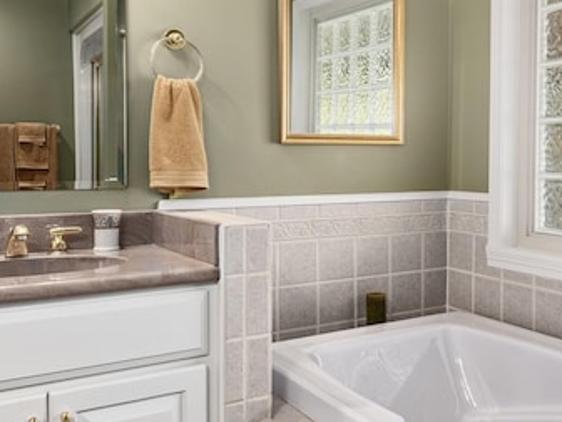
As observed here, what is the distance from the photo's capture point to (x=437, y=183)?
273 centimetres

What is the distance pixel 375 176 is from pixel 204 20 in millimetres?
876

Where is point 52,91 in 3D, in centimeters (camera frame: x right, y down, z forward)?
(-67, -36, 208)

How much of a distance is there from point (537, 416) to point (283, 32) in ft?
5.02

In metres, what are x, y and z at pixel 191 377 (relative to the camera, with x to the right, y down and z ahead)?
(-0.22, 0.42, 1.79)

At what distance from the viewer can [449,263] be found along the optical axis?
2740mm

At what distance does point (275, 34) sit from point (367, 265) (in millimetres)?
939

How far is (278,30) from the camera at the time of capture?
2.36 m

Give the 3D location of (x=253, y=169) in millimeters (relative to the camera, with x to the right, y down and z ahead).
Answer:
(-92, -146, 2367)

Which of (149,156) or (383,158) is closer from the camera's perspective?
(149,156)

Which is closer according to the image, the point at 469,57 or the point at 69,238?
the point at 69,238

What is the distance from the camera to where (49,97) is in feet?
6.81

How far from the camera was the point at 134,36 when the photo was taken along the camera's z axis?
215 cm

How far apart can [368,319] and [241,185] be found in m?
0.69

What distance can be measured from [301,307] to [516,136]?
1026 millimetres

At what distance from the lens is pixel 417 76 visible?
265 centimetres

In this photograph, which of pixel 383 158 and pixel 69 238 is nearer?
pixel 69 238

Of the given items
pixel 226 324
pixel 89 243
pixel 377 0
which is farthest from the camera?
pixel 377 0

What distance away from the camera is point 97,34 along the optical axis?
2.11 meters

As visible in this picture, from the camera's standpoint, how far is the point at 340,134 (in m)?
2.51

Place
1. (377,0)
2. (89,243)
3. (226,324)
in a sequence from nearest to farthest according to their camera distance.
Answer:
1. (226,324)
2. (89,243)
3. (377,0)

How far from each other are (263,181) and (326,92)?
1.37 feet

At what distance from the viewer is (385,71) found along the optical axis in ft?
8.41
